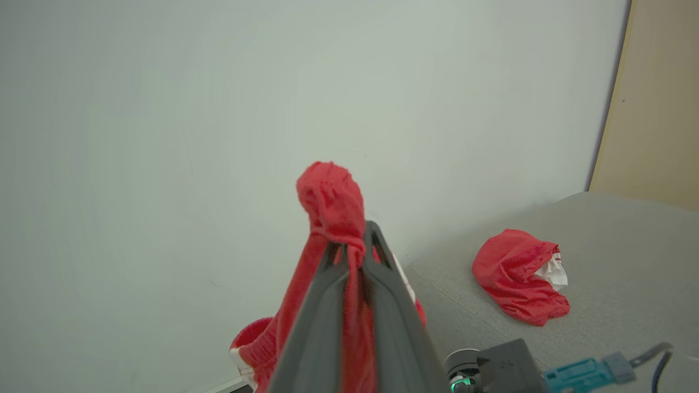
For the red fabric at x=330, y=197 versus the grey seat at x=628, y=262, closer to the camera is the red fabric.
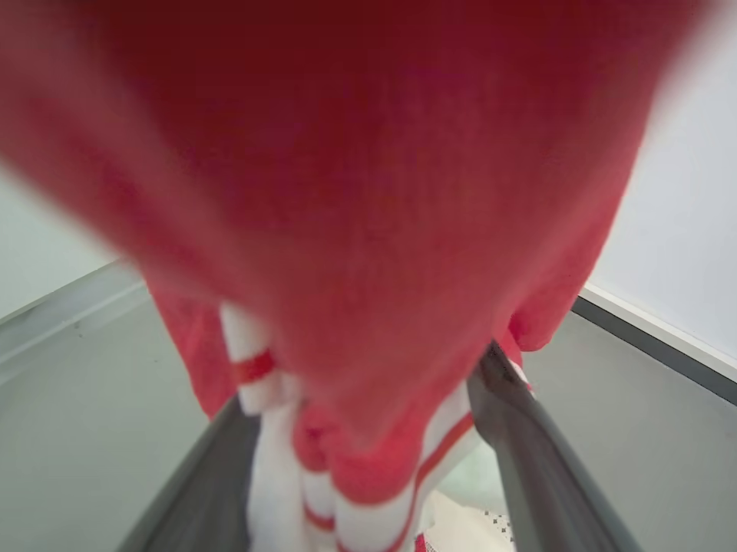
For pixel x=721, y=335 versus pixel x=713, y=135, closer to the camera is pixel x=713, y=135.
